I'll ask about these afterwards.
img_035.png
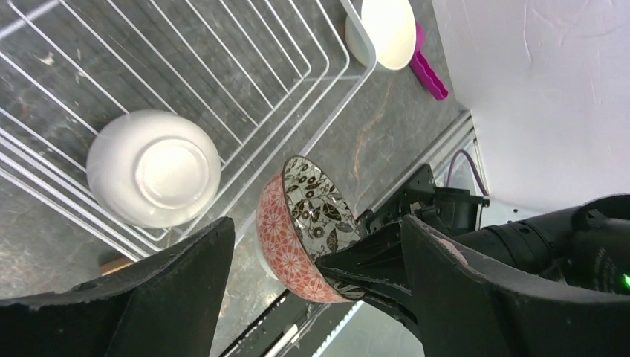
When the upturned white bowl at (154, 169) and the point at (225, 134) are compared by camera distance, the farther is the point at (225, 134).
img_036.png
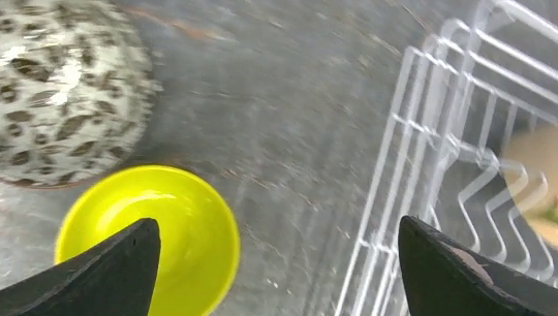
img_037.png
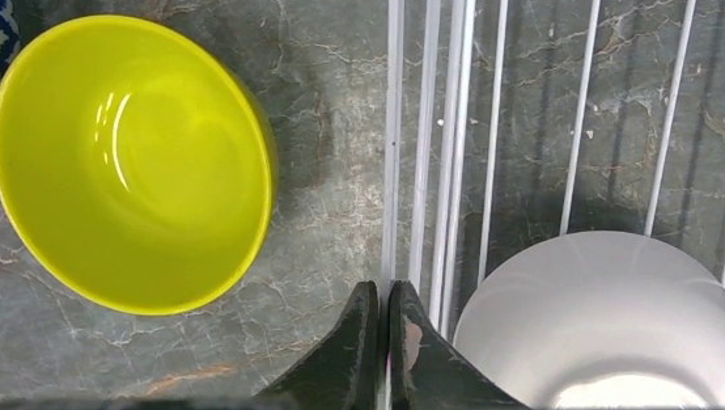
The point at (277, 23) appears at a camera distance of 0.240 m.
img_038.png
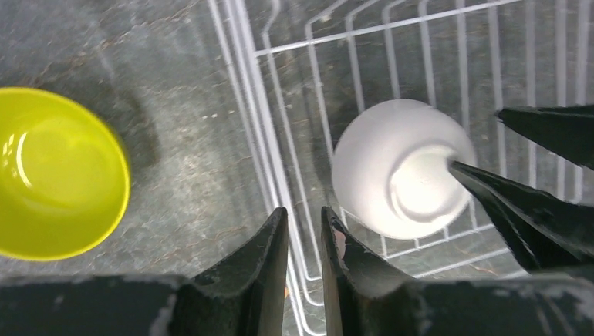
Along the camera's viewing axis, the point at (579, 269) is 0.140 m out.
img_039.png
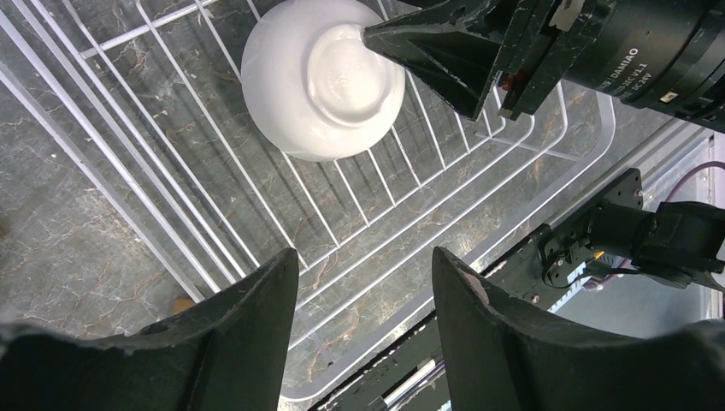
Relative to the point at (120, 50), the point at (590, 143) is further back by 0.230 m.
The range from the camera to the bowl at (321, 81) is 0.211 m.
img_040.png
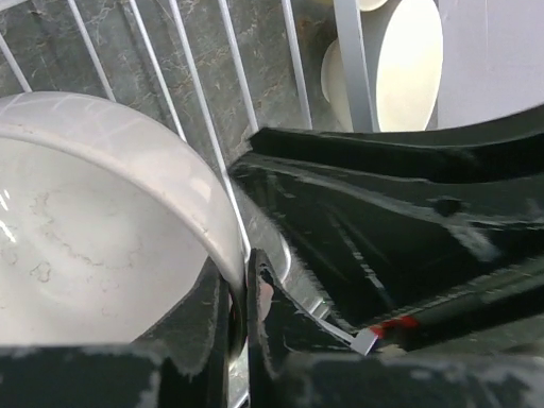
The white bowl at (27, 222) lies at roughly 0.157 m from the camera.
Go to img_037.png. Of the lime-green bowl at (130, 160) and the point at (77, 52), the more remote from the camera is the lime-green bowl at (130, 160).
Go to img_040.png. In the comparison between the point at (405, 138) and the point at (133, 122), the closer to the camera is the point at (133, 122).
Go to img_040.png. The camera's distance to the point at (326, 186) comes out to 0.161 m.
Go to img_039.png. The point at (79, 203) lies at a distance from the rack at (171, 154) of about 0.063 m.
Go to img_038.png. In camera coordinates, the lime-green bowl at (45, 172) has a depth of 0.254 m.
